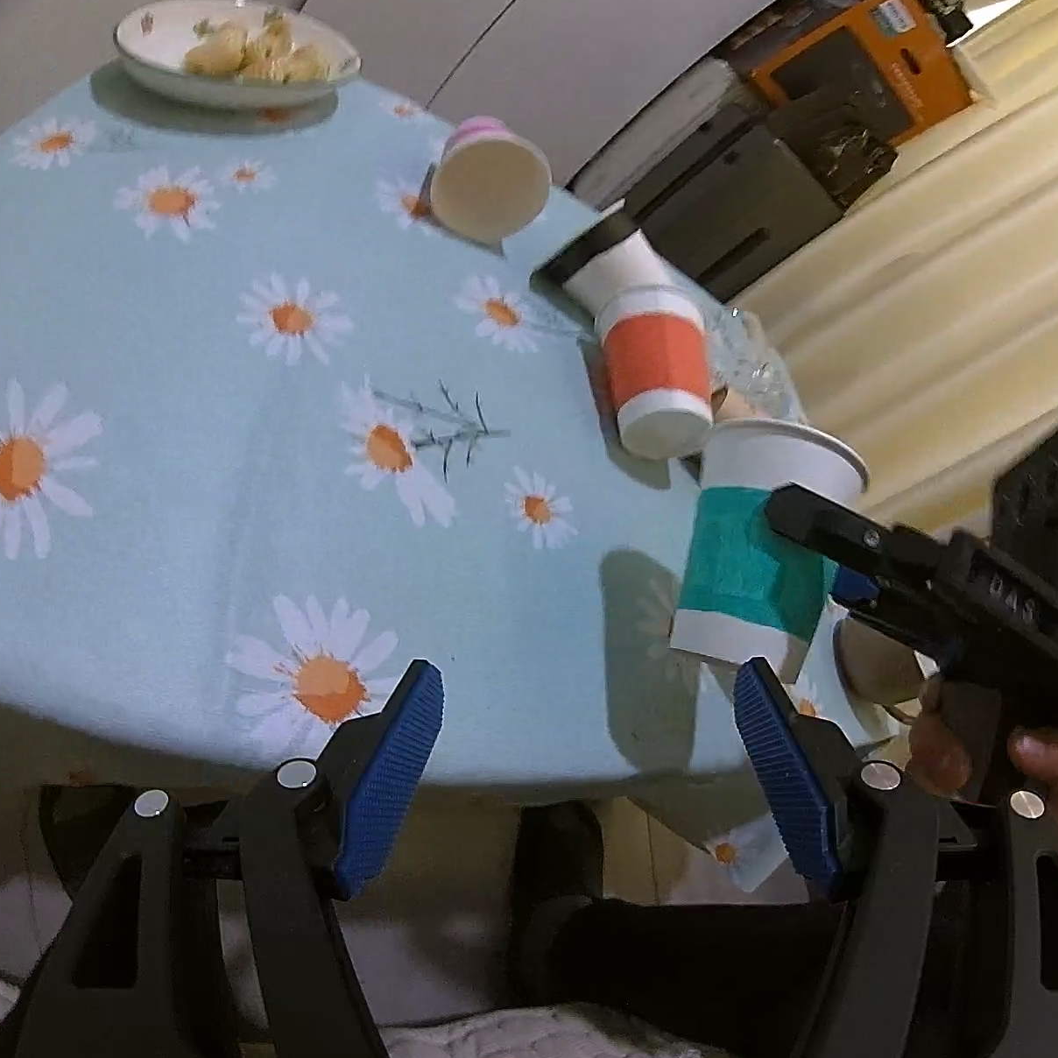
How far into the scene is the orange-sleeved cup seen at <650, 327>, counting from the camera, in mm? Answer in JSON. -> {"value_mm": 300}
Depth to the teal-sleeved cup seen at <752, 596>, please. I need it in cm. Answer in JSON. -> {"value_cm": 18.1}
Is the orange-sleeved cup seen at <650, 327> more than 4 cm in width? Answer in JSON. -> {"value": true}
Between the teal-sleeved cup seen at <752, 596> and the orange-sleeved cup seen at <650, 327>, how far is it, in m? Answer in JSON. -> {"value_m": 0.186}
